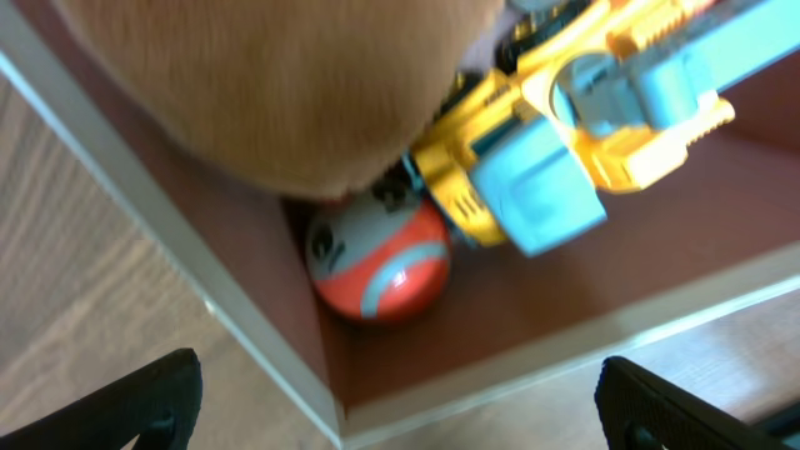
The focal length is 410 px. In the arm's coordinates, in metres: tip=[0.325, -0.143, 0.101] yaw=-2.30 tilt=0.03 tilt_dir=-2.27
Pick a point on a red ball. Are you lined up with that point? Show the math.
Red ball: at (379, 241)
Spot straight below the gripper: (395, 254)
Offset right in the image ≈ -0.005 m
Offset up in the image ≈ 0.005 m
Image right, in the arm's axes = (cos(yaw), sin(yaw)) = (cos(-2.30), sin(-2.30)) = (-0.666, -0.746)
Image up, in the arm's axes = (-sin(yaw), cos(yaw)) = (0.746, -0.666)
Move = offset right · image right + offset up · image up = -0.005 · (-0.666, -0.746) + 0.005 · (0.746, -0.666) = (0.007, 0.000) m
Goal = tip + move = (0.325, -0.143) + (0.007, 0.000) = (0.332, -0.143) m
Distance to move = √(0.007² + 0.000²) = 0.007 m
Lined up (within 0.02 m)? 0.007 < 0.02, so yes
